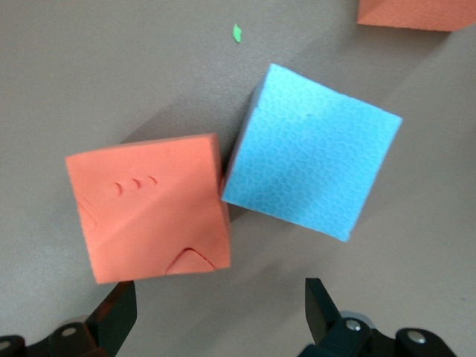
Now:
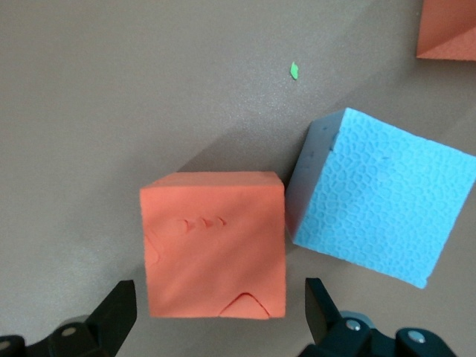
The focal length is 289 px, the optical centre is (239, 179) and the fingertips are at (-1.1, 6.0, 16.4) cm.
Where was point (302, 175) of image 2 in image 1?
[239, 137]
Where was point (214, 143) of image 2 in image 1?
[159, 110]
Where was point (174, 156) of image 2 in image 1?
[118, 125]
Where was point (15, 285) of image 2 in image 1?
out of view
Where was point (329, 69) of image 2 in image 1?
[273, 33]
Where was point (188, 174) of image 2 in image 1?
[131, 143]
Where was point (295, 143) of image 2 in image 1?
[239, 109]
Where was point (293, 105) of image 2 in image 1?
[236, 69]
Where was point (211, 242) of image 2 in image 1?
[145, 202]
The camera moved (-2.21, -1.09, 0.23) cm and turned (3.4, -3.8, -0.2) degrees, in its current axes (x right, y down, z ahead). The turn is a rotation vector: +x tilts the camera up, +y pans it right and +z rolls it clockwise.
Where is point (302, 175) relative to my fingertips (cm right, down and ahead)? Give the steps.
Same point in image 1: (239, 137)
Lens distortion: small
With the camera's turn undone = (239, 137) rotated by (-3.4, 3.8, 0.2) degrees = (258, 154)
Parallax in x = 258 − 302 = -44 px
Pixels from centre = 258 − 239 = 19 px
Depth = (focal length × move right − pixels from centre × move ahead) / parallax = (289 × (-2.21) − 19 × 0.23) / (-44) = (-638.69 − 4.37) / (-44) = -643.06 / (-44) = 14.6 cm
Right of the camera = (x − centre x) × depth / focal length = (302 − 239) × 14.6 / 289 = 3.2 cm
Down from the camera = (y − centre y) × depth / focal length = (175 − 179) × 14.6 / 289 = -0.2 cm
From the fingertips = (right, down, depth) − fingertips = (3.2, -0.2, 14.6) − (-1.1, 6.0, 16.4) = (4.3, -6.2, -1.8) cm
Is that point where the fingertips would close? no
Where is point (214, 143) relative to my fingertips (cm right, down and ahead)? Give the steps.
Same point in image 1: (159, 110)
Lens distortion: small
With the camera's turn undone = (159, 110) rotated by (-3.4, 3.8, 0.2) degrees = (180, 129)
Parallax in x = 180 − 214 = -34 px
Pixels from centre = 180 − 239 = -59 px
Depth = (focal length × move right − pixels from centre × move ahead) / parallax = (289 × (-2.21) − (-59) × 0.23) / (-34) = (-638.69 − (-13.57)) / (-34) = -625.12 / (-34) = 18.4 cm
Right of the camera = (x − centre x) × depth / focal length = (214 − 239) × 18.4 / 289 = -1.6 cm
Down from the camera = (y − centre y) × depth / focal length = (143 − 179) × 18.4 / 289 = -2.3 cm
From the fingertips = (right, down, depth) − fingertips = (-1.6, -2.3, 18.4) − (-1.1, 6.0, 16.4) = (-0.5, -8.3, 2.0) cm
Is that point where the fingertips would close? no
